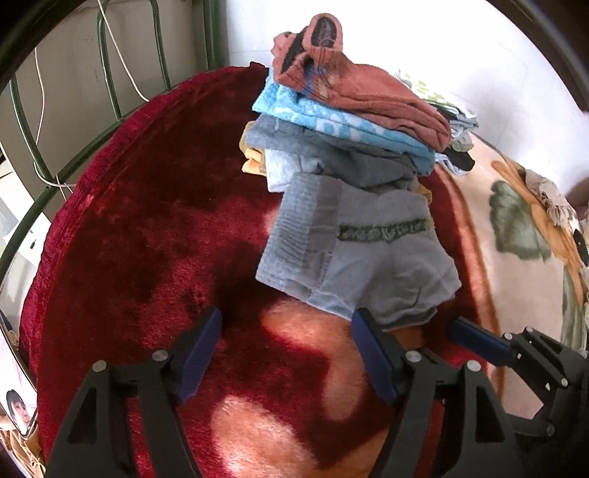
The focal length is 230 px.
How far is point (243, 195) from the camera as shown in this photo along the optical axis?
0.545 ft

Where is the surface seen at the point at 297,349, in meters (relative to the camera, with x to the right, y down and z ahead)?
(0.007, 0.056, 0.119)

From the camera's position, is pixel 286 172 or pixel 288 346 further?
pixel 286 172

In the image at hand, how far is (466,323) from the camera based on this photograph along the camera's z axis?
0.110 metres

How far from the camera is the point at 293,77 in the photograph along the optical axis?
0.314ft

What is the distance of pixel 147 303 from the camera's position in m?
0.111

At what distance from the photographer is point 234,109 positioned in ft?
0.777

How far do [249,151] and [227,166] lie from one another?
2.3 centimetres

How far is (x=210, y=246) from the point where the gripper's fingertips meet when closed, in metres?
0.062

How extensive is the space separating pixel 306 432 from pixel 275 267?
96mm

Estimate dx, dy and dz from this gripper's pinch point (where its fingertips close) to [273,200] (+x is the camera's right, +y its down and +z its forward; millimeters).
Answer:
(-9, -72, 37)

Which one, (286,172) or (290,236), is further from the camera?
(286,172)

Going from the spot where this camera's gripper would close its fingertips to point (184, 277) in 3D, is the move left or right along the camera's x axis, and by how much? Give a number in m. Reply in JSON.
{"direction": "left", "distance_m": 0.060}

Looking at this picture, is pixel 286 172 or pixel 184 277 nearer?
pixel 184 277

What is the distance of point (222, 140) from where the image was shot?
0.199 metres

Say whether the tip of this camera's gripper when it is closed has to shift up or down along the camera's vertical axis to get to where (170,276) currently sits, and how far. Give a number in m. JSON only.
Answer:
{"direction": "up", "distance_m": 0.019}

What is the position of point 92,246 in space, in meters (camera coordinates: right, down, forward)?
(-0.138, -0.003, 0.118)

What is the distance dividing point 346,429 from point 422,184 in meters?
0.245

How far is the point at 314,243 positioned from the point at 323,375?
0.075m

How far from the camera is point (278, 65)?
0.100 metres

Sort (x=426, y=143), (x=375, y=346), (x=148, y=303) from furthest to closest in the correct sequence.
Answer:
(x=426, y=143)
(x=148, y=303)
(x=375, y=346)

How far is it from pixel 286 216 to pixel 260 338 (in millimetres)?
71

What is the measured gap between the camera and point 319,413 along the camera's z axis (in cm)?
10.1

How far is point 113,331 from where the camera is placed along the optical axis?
0.096 meters

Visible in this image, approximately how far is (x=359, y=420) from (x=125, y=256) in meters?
0.177

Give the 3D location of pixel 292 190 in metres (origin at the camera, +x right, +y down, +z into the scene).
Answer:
(0.004, -0.036, 0.131)

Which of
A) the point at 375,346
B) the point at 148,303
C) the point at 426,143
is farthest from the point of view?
the point at 426,143
